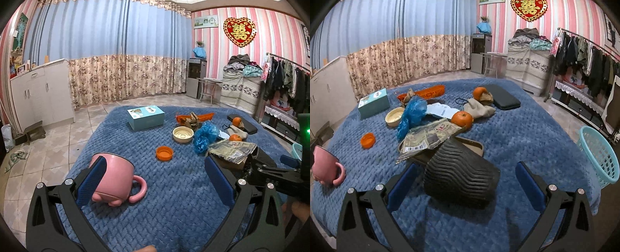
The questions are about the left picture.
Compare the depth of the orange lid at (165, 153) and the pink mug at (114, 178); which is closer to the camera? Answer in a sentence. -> The pink mug is nearer.
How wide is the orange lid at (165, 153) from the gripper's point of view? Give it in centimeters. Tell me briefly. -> About 4.3 cm across.
